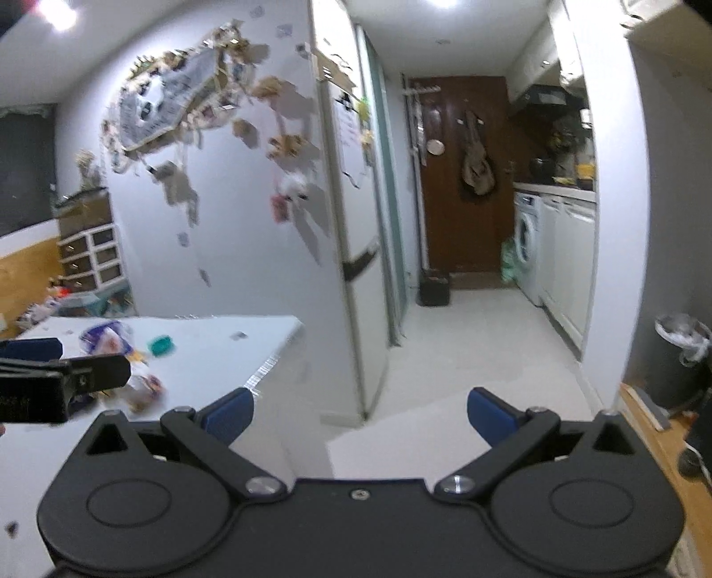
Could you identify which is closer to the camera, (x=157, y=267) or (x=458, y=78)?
(x=157, y=267)

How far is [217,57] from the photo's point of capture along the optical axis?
882mm

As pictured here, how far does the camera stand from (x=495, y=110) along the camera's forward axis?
97.71 inches

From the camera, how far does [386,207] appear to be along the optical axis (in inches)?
68.08

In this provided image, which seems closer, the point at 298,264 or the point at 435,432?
the point at 298,264

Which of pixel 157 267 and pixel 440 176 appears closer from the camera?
pixel 157 267

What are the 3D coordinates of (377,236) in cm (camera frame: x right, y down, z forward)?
(6.3, -34.7, 154.8)

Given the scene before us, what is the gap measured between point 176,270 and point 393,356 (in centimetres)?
125.6

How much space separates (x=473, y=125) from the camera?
8.458ft

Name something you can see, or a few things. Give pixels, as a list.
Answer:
- lined trash bin (683, 351)

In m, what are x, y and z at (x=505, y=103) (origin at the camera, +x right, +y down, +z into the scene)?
(1.305, -1.904, 2.432)

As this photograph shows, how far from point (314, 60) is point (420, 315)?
1.861 m

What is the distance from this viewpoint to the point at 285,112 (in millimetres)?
948

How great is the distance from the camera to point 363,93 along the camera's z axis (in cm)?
135.1

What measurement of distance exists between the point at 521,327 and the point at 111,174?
257.6 cm

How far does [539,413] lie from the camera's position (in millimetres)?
86

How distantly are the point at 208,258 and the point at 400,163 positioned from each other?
1.923 metres

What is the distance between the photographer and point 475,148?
2.637m
